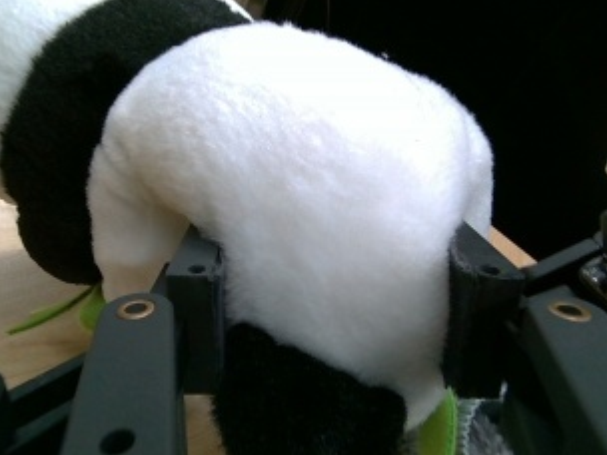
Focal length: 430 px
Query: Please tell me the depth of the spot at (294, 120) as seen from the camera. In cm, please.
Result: approximately 8 centimetres
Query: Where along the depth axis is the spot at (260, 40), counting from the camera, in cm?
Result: approximately 9 centimetres
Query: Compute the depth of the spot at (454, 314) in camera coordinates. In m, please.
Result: approximately 0.08 metres
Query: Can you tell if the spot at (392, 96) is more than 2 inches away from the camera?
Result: yep
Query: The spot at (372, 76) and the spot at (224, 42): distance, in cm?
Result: approximately 3 centimetres
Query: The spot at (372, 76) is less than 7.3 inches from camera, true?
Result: yep
